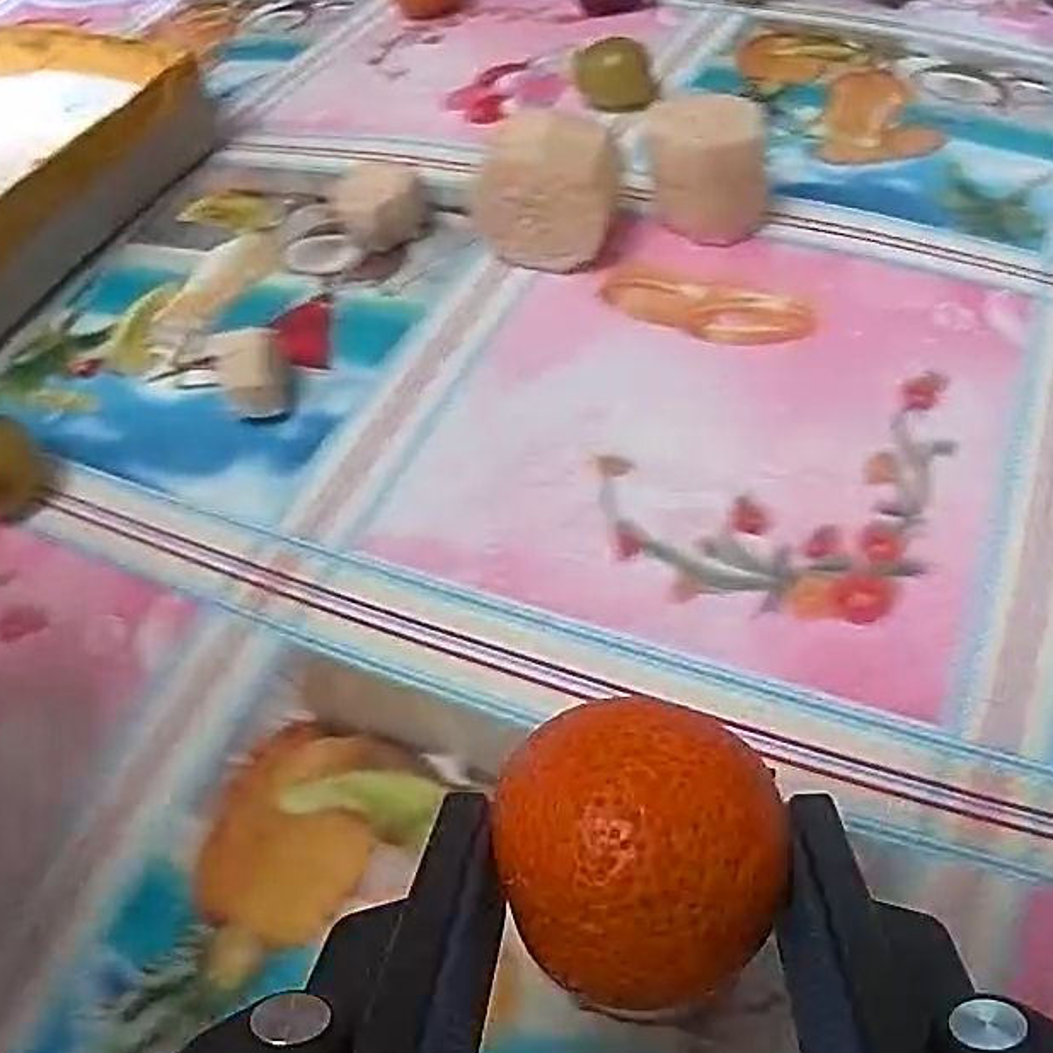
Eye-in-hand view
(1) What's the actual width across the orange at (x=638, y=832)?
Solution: 3.1 cm
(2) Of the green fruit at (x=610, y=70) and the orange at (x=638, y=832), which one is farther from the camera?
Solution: the green fruit
